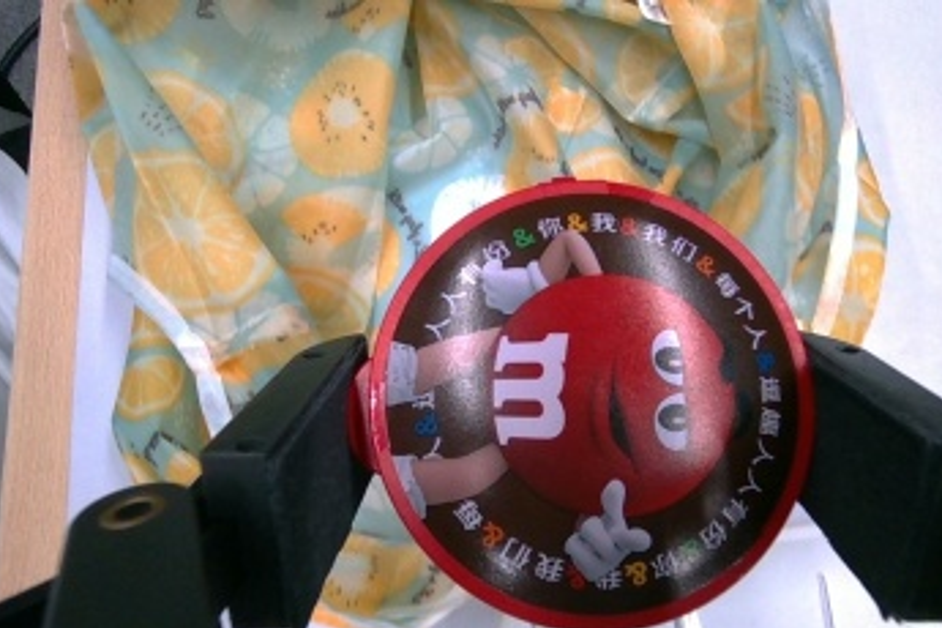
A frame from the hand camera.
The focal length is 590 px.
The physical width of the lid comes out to 62 mm.
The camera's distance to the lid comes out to 84 mm.
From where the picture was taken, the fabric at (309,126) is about 218 mm away.
